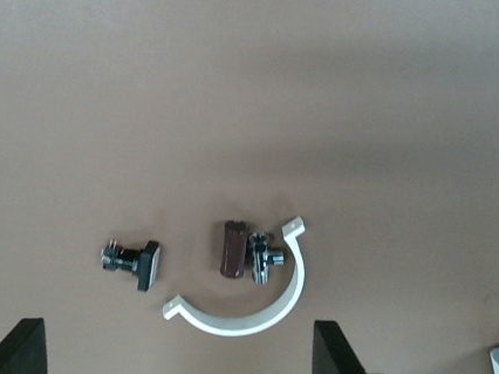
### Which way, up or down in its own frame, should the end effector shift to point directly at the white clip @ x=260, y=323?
down

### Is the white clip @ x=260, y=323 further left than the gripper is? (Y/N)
N

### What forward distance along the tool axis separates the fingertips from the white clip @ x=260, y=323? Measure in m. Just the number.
0.377

